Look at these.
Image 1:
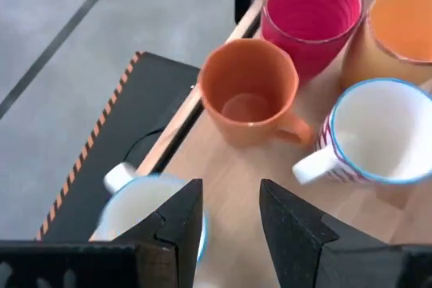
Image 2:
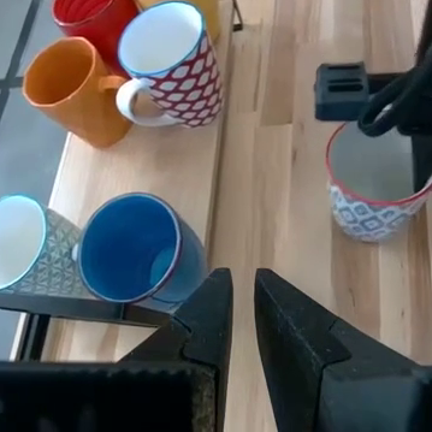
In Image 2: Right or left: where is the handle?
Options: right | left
left
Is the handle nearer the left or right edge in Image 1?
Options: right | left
right
